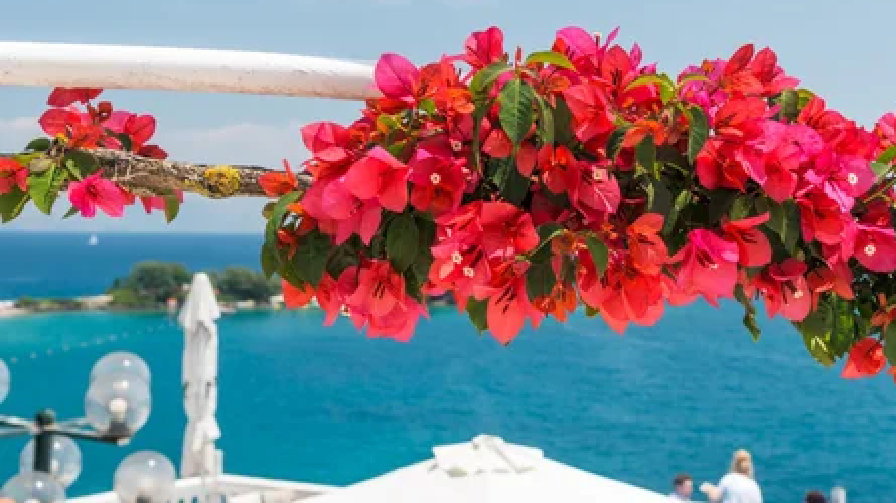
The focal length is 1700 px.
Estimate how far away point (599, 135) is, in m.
1.080
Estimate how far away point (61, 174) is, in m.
1.114
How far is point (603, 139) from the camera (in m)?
1.081
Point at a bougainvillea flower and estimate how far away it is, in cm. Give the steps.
Position in the image: (707, 266)
Endpoints: (701, 230), (713, 304)
Size in pixels = √((713 - 701)² + (304 - 230)²) = 75 px
Real size ≈ 4.8 cm
Distance = focal length × real size / size in pixels = 1700 × 4.8 / 75 = 108.8 cm
